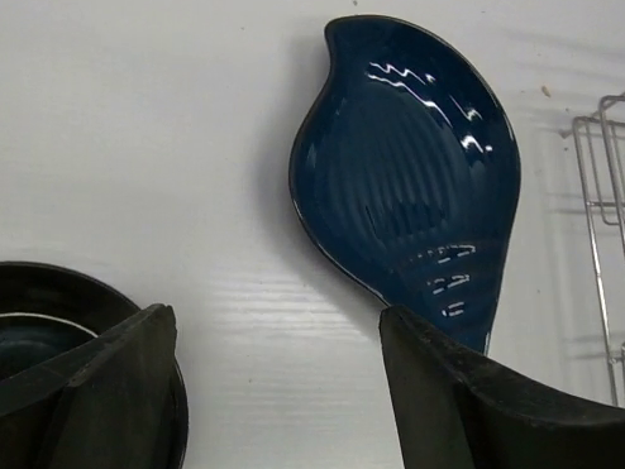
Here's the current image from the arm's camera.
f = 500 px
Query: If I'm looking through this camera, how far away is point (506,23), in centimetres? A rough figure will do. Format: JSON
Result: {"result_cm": 40}
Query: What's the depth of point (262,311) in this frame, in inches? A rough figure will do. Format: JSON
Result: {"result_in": 11}
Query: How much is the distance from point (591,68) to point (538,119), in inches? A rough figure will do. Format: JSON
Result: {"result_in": 3}
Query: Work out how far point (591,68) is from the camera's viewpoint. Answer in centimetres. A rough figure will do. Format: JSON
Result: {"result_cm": 43}
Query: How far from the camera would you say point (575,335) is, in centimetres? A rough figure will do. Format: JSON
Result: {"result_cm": 36}
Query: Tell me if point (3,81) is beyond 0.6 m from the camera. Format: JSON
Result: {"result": false}
